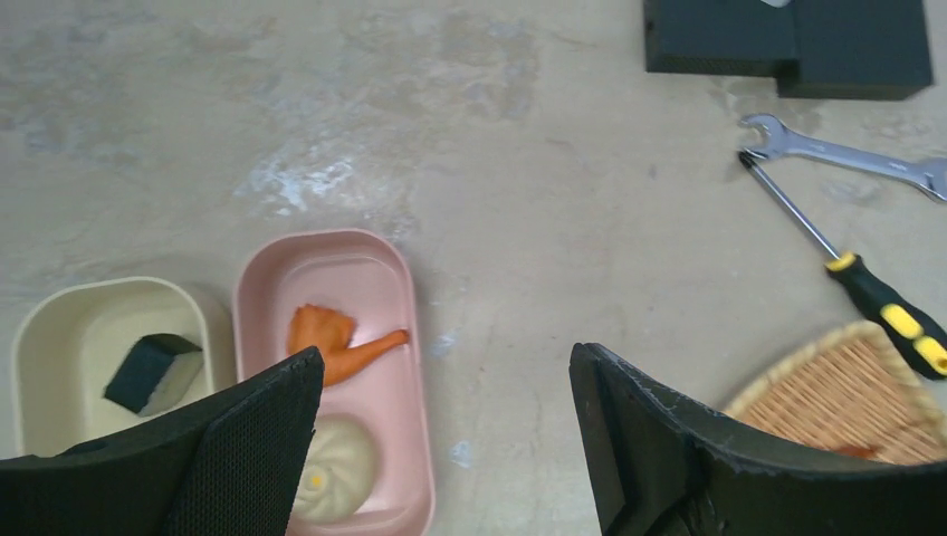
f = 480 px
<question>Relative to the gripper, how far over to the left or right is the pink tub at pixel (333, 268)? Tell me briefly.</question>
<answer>From here, 8.8 cm to the left.</answer>
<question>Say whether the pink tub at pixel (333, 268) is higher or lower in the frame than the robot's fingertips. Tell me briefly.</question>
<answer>The pink tub at pixel (333, 268) is higher in the frame.</answer>
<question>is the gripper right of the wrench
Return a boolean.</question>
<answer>false</answer>
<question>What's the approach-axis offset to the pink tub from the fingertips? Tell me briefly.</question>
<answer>Roughly 12.9 cm.</answer>
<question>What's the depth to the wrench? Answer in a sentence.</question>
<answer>That's 34.9 cm.</answer>
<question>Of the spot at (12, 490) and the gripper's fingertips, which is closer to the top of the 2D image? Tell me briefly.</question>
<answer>The gripper's fingertips are closer to the top edge than the spot at (12, 490).</answer>
